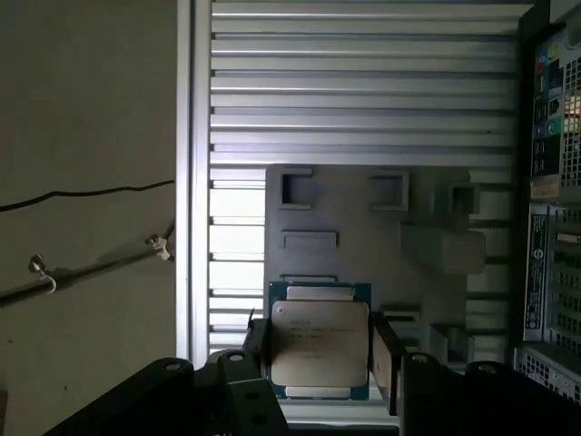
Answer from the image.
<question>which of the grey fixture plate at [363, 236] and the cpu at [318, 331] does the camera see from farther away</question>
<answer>the grey fixture plate</answer>
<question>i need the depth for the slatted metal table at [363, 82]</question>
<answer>It's roughly 38.2 cm from the lens.</answer>
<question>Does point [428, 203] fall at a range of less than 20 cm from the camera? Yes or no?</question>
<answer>No</answer>
